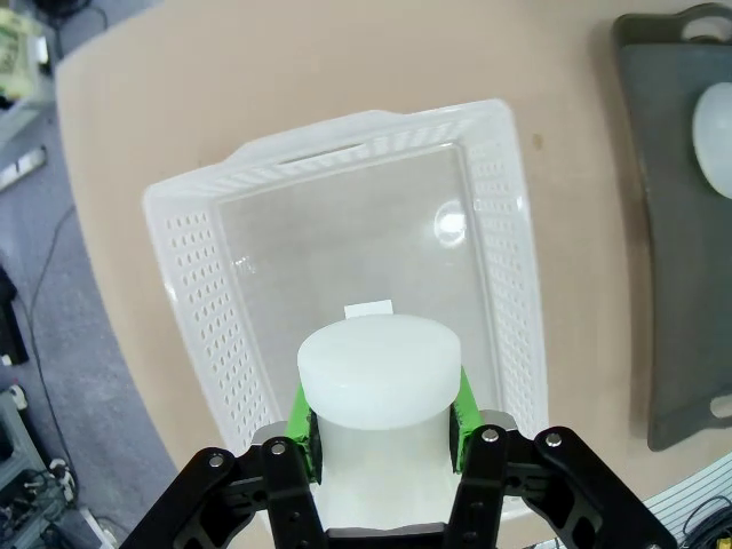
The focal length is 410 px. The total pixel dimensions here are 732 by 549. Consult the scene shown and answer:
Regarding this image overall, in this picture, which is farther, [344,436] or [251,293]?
[251,293]

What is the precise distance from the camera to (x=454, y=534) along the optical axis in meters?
0.083

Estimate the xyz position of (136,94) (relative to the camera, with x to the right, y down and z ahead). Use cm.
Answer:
(-18.3, -14.8, 27.2)

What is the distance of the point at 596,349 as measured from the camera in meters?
0.313

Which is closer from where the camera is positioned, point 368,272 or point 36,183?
point 368,272

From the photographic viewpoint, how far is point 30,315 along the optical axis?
124.8 cm

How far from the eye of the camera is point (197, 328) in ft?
0.804

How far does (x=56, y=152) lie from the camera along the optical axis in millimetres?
1110

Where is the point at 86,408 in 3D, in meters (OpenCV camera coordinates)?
(-1.111, 0.510, 1.327)

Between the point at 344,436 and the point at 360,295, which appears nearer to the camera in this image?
the point at 344,436

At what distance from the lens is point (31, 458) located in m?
1.306

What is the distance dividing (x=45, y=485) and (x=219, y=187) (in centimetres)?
202.1

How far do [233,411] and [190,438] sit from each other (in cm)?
12.2

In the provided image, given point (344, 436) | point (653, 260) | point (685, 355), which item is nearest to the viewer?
point (344, 436)

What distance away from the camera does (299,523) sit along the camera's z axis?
0.089 metres

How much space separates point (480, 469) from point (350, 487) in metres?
0.056

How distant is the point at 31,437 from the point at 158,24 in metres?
2.043

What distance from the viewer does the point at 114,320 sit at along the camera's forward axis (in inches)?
12.52

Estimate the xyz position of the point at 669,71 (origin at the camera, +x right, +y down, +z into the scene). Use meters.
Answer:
(0.262, -0.180, 0.254)

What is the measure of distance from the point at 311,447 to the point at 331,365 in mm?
29

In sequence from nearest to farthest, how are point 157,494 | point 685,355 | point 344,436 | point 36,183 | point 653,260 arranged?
point 344,436, point 653,260, point 685,355, point 36,183, point 157,494

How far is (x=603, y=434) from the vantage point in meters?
0.333

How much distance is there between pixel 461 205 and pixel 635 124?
0.153 metres
